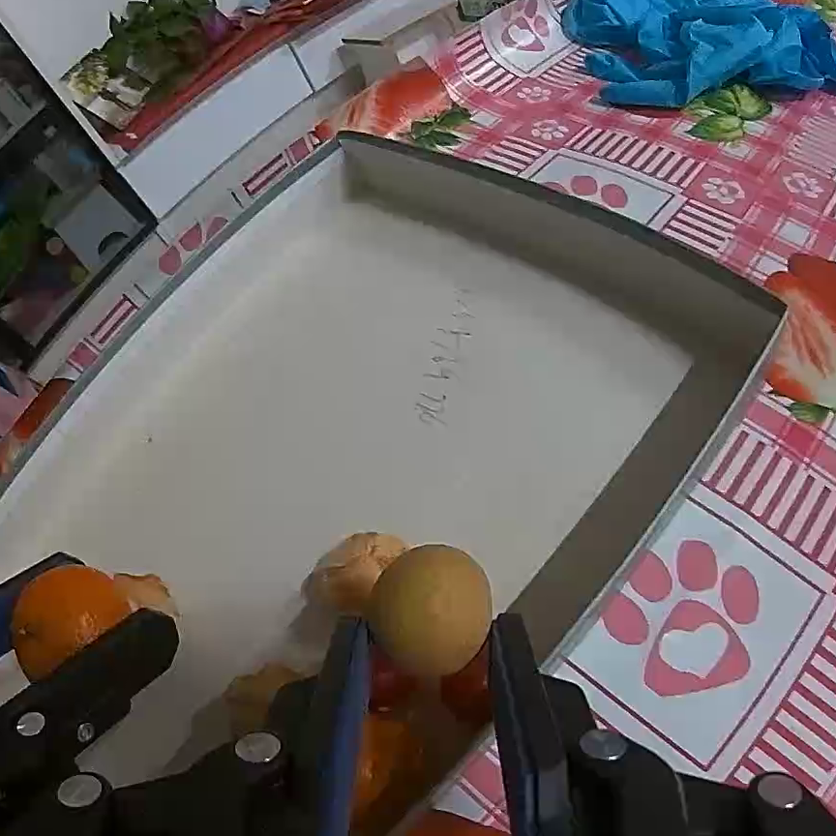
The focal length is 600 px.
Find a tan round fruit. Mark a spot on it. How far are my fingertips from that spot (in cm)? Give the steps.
Where the fingertips would meet: pixel (429, 649), depth ≈ 12.9 cm
Tan round fruit: pixel (432, 603), depth ≈ 11.1 cm
Forward = object depth - fingertip depth = 11.1 - 12.9 = -1.8 cm
Right of the fingertips ≈ 0.0 cm
Down from the fingertips ≈ -1.4 cm
Distance = sqrt(forward^2 + right^2 + down^2) = sqrt((-1.8)^2 + 0.0^2 + (-1.4)^2) = 2.3 cm
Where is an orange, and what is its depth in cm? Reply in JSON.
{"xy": [66, 608], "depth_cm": 12.7}
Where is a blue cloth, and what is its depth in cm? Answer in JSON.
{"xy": [679, 44], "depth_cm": 24.0}
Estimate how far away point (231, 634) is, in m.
0.19
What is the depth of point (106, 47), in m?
1.04
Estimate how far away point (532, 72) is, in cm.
28.5
